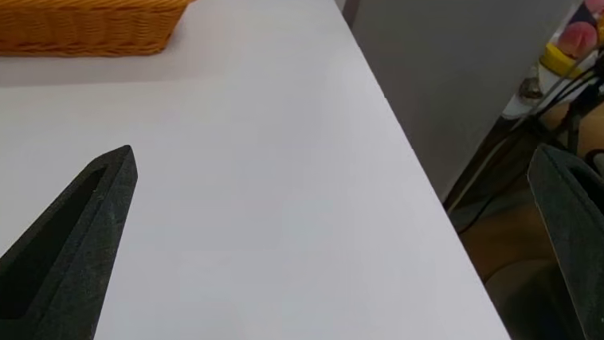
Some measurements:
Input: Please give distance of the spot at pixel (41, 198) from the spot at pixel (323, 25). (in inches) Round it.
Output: Around 15 in, point to point.
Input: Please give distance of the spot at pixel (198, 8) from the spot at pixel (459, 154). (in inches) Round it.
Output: Around 30 in, point to point.
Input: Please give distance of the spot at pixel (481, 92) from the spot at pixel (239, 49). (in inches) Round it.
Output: Around 24 in, point to point.
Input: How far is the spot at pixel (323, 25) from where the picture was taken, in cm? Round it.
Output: I'd say 63 cm.
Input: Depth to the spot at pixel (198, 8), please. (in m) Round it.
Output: Maybe 0.61 m.
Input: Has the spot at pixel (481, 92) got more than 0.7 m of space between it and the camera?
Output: Yes.
